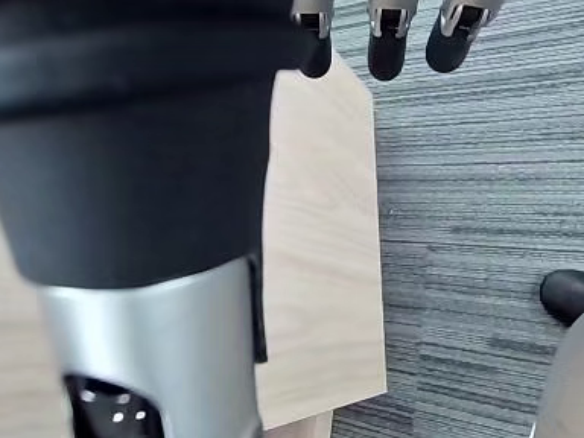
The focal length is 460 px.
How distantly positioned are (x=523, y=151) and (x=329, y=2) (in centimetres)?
57.0

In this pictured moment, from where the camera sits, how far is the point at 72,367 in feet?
0.218

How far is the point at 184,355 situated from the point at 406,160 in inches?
26.46

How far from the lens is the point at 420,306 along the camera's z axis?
2.117 feet

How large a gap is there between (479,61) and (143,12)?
72.1cm

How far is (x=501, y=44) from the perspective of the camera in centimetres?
65.1

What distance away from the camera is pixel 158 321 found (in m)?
0.065

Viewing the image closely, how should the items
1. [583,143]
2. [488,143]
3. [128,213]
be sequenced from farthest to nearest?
[488,143], [583,143], [128,213]

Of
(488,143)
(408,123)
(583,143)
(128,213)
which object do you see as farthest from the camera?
(408,123)

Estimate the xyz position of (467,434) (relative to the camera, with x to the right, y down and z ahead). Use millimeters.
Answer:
(223, 273, 582)

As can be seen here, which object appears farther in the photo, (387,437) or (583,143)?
(387,437)

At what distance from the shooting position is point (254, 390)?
78mm

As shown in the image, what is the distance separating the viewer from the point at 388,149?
72.1 cm

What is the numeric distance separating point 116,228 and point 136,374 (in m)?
0.021

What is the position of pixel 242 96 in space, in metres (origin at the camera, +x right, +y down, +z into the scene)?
(-0.006, -0.016, 0.058)

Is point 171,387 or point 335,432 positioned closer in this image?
point 171,387

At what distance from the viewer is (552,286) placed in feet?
1.778

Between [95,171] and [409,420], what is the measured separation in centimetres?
65.8

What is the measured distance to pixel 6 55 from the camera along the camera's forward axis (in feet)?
0.168

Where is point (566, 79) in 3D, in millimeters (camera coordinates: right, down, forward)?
(378, -191, 591)

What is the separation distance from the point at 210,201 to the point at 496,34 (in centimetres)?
73.4

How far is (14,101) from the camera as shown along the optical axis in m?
0.053

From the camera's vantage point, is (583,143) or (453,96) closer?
(583,143)
